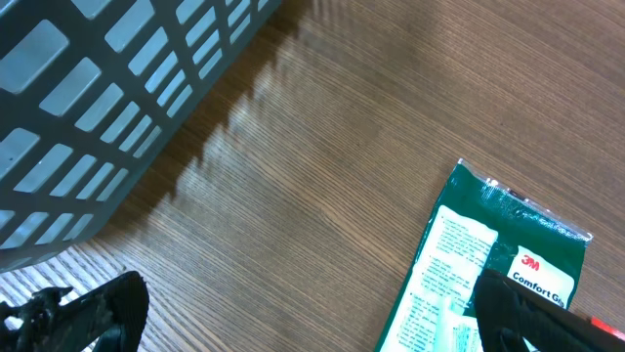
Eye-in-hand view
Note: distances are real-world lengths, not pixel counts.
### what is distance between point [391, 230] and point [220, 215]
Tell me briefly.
Around 14 cm, point to point.

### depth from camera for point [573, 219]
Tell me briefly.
29 cm or so.

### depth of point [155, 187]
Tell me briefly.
27 cm or so.

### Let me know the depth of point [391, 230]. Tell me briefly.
I'd estimate 27 cm.

